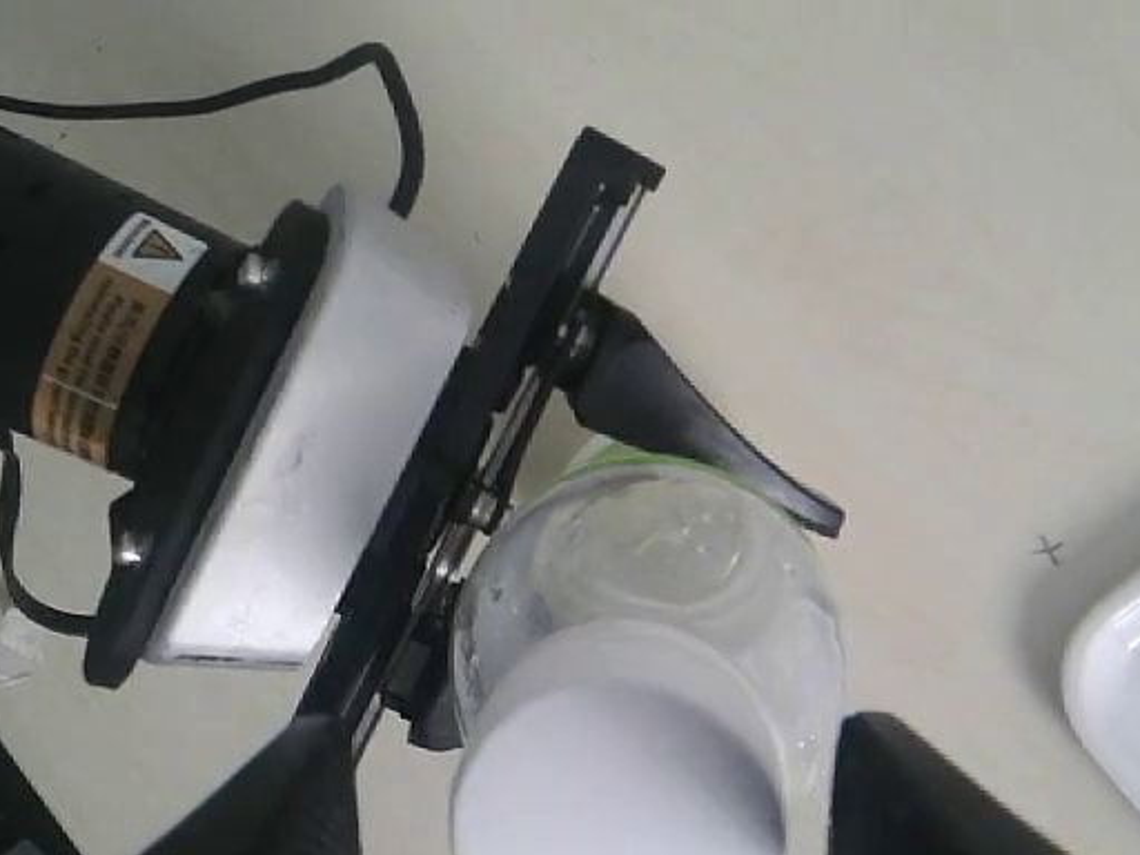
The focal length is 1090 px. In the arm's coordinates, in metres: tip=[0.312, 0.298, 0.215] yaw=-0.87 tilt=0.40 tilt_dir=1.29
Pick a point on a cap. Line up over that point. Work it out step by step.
Cap: pixel (615, 838)
Going straight down, the gripper lands at: (608, 785)
Error right in the image: about 0.001 m
Error up in the image: about -0.006 m
Image right, in the arm's axes = (cos(yaw), sin(yaw)) = (cos(-0.87), sin(-0.87)) = (0.645, -0.764)
Image up, in the arm's axes = (-sin(yaw), cos(yaw)) = (0.764, 0.645)
Move = error right * image right + error up * image up = 0.001 * (0.645, -0.764) + (-0.006) * (0.764, 0.645) = (-0.004, -0.005) m
Goal = tip + move = (0.312, 0.298) + (-0.004, -0.005) = (0.308, 0.293) m
Length of the move = sqrt((-0.004)^2 + (-0.005)^2) = 0.006 m
Already lined up (within 0.02 m)? 0.006 < 0.02, so yes
